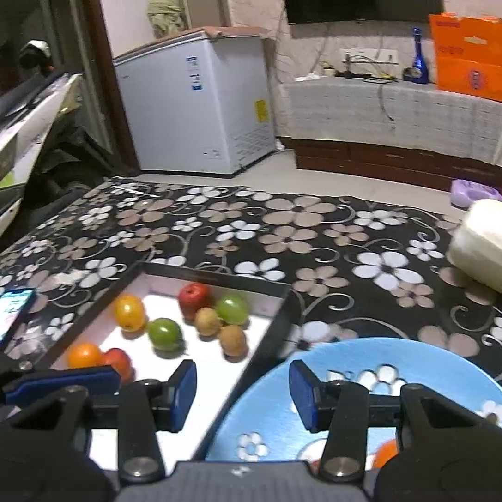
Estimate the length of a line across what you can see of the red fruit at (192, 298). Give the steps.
Actual size ≈ 3.3 cm
Opposite edges: (180, 309), (208, 287)
Size in pixels = √((208 - 180)² + (309 - 287)²) = 36 px
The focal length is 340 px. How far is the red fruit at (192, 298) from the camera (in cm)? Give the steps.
Depth = focal length × actual size / size in pixels = 340 × 3.3 / 36 = 31.2 cm
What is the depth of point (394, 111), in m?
1.37
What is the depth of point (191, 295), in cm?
31.8
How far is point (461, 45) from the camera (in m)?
0.98
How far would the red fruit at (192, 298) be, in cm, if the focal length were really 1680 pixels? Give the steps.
Depth = focal length × actual size / size in pixels = 1680 × 3.3 / 36 = 154.0 cm
